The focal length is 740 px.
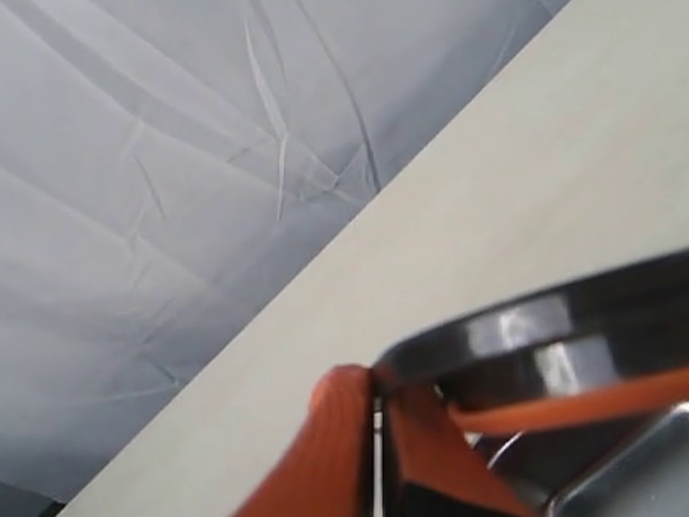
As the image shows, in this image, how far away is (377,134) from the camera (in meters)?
0.695

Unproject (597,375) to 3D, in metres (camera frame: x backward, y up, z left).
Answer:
(-0.096, -0.015, -0.032)

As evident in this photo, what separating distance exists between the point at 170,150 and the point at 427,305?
0.267m

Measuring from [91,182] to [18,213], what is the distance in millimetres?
63

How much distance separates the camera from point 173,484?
2.034 feet

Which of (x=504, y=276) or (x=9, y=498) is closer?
(x=504, y=276)

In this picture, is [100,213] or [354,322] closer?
[354,322]

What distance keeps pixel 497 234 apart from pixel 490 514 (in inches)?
18.33

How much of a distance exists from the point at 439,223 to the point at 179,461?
290 mm

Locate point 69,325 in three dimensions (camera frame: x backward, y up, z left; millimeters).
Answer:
(-710, -61, 255)

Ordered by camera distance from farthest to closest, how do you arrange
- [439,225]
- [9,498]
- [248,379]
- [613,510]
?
[9,498]
[248,379]
[439,225]
[613,510]

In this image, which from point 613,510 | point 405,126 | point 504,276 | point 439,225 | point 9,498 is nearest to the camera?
point 613,510

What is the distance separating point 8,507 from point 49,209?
1.181 feet

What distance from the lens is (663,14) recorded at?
0.542 metres

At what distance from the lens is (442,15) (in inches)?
25.58

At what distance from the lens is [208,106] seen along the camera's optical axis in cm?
63.3

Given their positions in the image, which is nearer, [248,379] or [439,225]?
[439,225]

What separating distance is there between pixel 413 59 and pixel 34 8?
1.020ft

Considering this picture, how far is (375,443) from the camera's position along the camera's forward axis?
0.327 feet

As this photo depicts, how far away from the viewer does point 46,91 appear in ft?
1.930

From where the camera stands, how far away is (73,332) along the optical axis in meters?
0.716

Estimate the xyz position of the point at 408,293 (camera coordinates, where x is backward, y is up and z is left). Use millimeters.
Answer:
(-558, -26, -48)

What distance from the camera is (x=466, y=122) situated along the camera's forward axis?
0.635m
